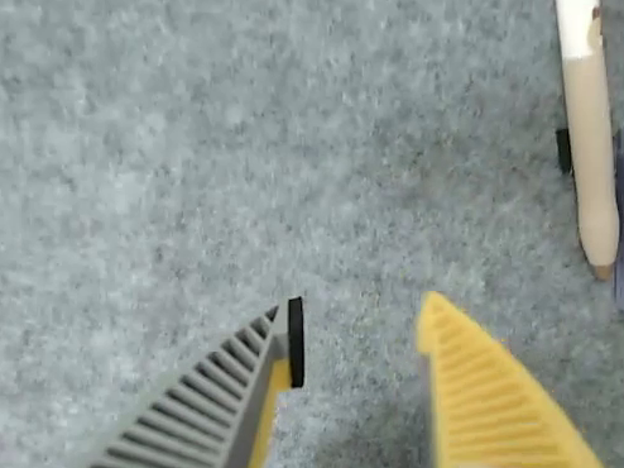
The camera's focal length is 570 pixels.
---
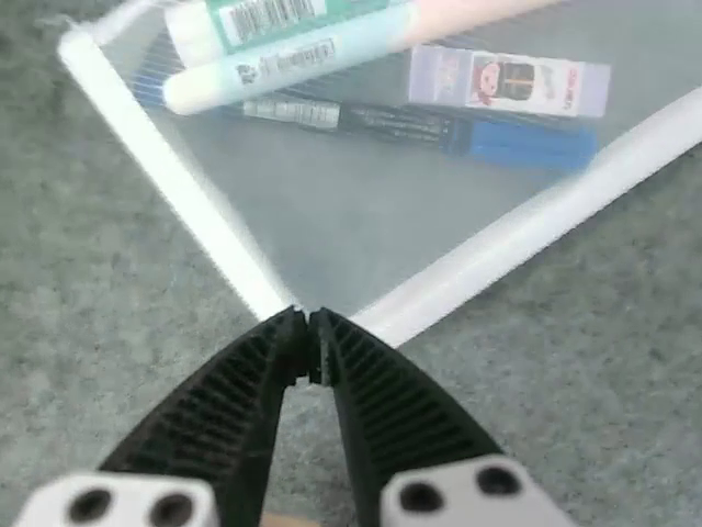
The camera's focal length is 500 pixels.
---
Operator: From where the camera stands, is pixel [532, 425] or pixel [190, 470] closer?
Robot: pixel [190, 470]
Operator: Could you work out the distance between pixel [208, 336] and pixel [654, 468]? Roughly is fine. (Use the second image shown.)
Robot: 180 millimetres
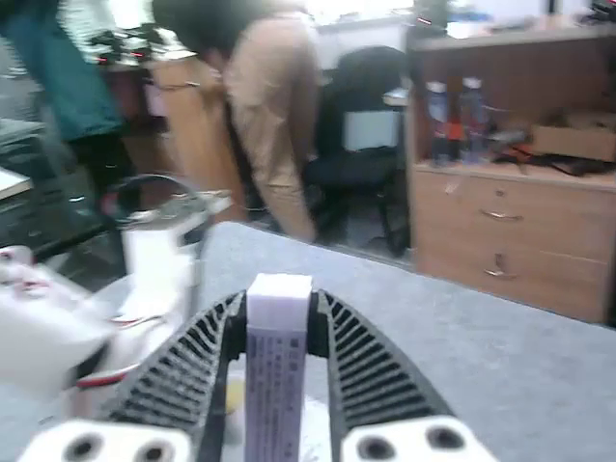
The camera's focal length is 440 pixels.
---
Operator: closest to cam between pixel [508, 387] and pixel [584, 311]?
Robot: pixel [508, 387]
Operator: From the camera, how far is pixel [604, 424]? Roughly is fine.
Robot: 349 millimetres
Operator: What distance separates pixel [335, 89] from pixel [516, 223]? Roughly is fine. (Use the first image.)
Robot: 65 millimetres
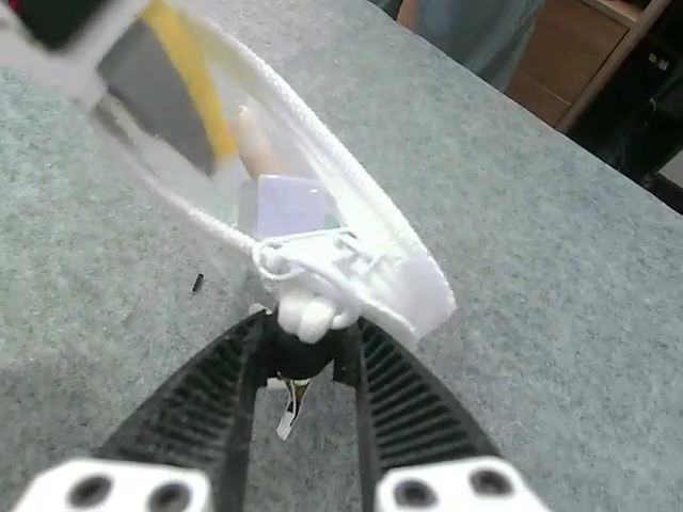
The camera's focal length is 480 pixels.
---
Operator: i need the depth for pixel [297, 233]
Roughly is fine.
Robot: 133 millimetres
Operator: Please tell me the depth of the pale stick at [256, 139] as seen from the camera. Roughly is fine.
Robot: 137 millimetres
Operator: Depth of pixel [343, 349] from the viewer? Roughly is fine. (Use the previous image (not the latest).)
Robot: 104 millimetres
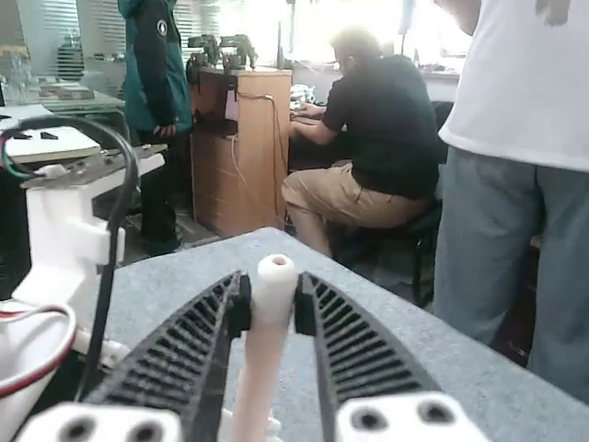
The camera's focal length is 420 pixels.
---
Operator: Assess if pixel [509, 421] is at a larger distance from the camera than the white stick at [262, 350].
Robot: yes
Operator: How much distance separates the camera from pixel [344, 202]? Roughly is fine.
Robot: 1518 millimetres
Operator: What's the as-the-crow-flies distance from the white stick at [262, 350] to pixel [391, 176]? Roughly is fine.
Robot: 1403 millimetres
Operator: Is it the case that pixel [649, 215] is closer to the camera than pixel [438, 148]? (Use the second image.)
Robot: no
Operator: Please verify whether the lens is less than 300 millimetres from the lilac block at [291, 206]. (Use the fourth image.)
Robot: yes
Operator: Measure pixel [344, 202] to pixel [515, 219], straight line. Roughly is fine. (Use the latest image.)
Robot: 814 millimetres
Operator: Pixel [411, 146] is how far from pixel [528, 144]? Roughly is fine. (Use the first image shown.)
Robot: 32 millimetres
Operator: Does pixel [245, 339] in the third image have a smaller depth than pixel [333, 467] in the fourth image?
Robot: yes
